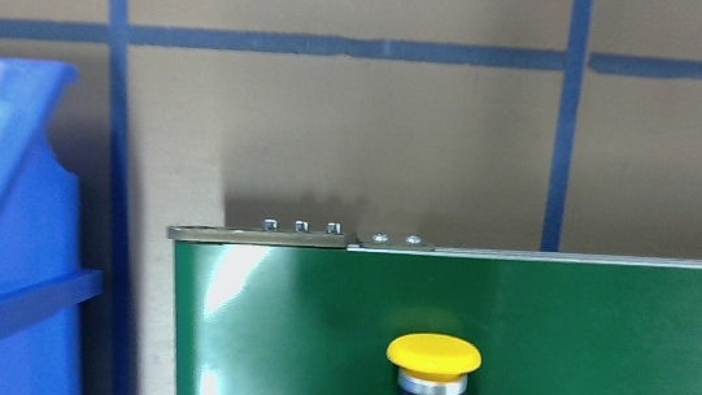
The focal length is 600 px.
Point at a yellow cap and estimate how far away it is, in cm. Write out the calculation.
Location: (436, 357)
Opposite edges: (387, 350), (480, 363)
Apparent span = sqrt((480 - 387)^2 + (363 - 350)^2) = 94 px
Real span ≈ 4.2 cm
Distance from the camera = focal length * real span / apparent span = 600 * 4.2 / 94 = 26.8 cm
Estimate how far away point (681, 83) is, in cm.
31.5
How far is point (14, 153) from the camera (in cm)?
24.5
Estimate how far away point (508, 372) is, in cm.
27.8
